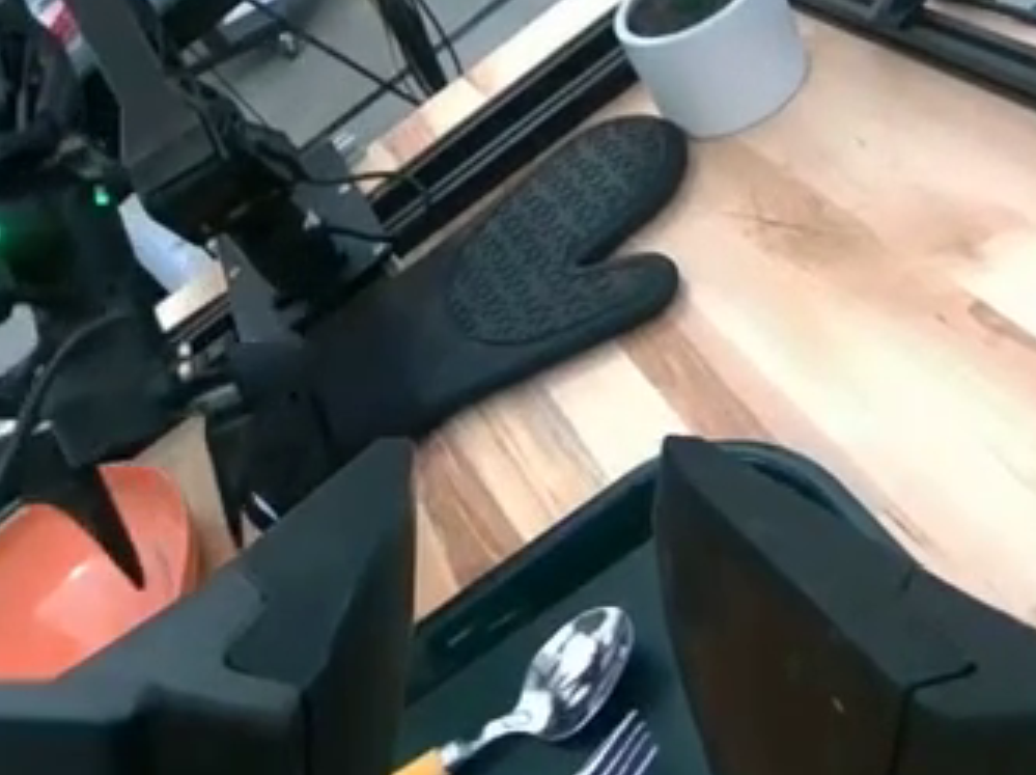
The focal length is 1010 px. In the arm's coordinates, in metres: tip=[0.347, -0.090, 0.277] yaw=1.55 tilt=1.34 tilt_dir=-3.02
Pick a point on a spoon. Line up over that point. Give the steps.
Spoon: at (586, 652)
Where the gripper would land: below the picture
Offset right in the picture ≈ -0.103 m
Offset up in the picture ≈ 0.176 m
Picture right, in the arm's axes = (cos(yaw), sin(yaw)) = (cos(1.55), sin(1.55)) = (0.021, 1.000)
Picture up, in the arm's axes = (-sin(yaw), cos(yaw)) = (-1.000, 0.021)
Move = offset right × picture right + offset up × picture up = -0.103 × (0.021, 1.000) + 0.176 × (-1.000, 0.021) = (-0.178, -0.099) m
Target = tip + move = (0.347, -0.090) + (-0.178, -0.099) = (0.169, -0.189) m
Length of the move = √((-0.178)² + (-0.099)²) = 0.204 m
Lined up already (within 0.02 m)? 0.204 ≥ 0.02, so no
